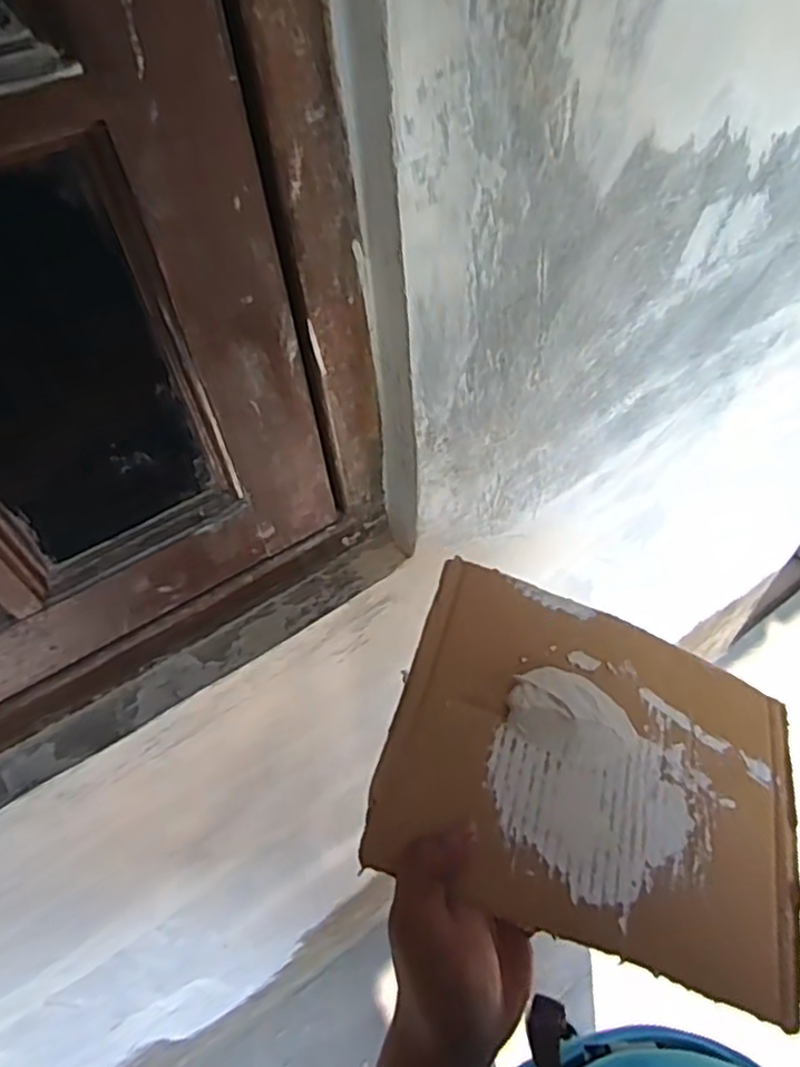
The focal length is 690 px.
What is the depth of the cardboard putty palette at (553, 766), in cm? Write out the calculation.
Endpoints: (386, 733), (799, 897)
True size ≈ 24.6 cm
Size in pixels = √((799 − 386)² + (897 − 733)²) = 444 px
Depth = focal length × true size / size in pixels = 690 × 24.6 / 444 = 38.2 cm
